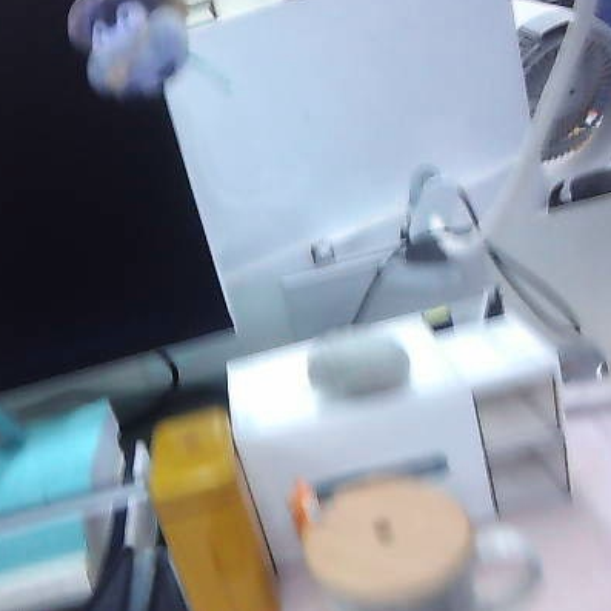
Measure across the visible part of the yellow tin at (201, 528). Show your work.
Real span ≈ 6.3 cm
Opposite edges: (164, 540), (254, 513)
Apparent span = √((254 - 164)² + (540 - 513)²) = 94 px
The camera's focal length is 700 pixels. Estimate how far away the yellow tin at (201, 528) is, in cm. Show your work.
Depth = focal length × real span / apparent span = 700 × 6.3 / 94 = 46.9 cm
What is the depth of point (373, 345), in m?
0.503
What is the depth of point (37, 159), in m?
0.493
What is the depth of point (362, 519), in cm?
45.8
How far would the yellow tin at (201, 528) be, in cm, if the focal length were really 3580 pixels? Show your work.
Depth = focal length × real span / apparent span = 3580 × 6.3 / 94 = 239.9 cm
